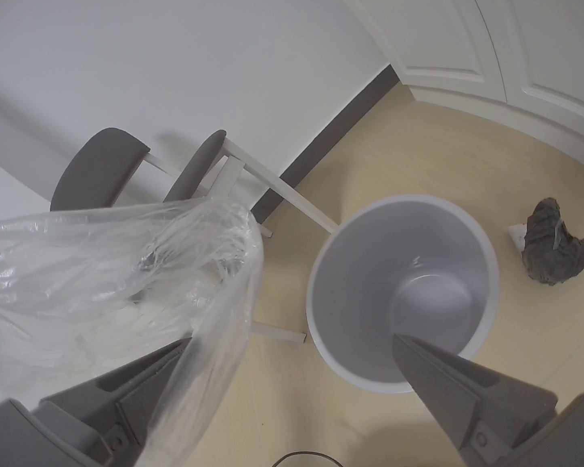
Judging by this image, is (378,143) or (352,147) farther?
(352,147)

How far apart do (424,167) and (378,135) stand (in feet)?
0.909

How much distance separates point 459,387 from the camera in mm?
43

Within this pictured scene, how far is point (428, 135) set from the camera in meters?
0.533

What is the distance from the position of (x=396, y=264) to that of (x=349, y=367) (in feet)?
0.722

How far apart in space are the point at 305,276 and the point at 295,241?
0.531 feet

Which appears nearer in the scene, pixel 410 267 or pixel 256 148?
pixel 410 267

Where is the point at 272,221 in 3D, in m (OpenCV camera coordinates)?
(-0.091, -0.055, 0.976)

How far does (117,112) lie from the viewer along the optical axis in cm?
58.3

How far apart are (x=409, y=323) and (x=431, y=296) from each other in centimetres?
7.0

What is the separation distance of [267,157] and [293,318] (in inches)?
25.34

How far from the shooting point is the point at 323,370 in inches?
17.69

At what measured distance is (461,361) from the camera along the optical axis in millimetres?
52

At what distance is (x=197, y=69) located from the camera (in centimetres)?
58.9

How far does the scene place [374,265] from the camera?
345mm

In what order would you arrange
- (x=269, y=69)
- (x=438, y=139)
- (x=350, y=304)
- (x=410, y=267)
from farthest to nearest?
(x=269, y=69)
(x=438, y=139)
(x=410, y=267)
(x=350, y=304)

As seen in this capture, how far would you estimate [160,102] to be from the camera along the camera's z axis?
62.0 centimetres

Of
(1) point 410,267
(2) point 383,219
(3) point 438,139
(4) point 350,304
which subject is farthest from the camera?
(3) point 438,139

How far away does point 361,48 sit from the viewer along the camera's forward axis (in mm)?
652

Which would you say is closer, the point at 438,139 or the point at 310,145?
the point at 438,139

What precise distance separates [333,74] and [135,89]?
76.4 cm

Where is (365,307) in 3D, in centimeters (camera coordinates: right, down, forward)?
(13.4, 13.4, 35.5)

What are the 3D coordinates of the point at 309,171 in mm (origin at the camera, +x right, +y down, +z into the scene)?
(79, -286, 936)
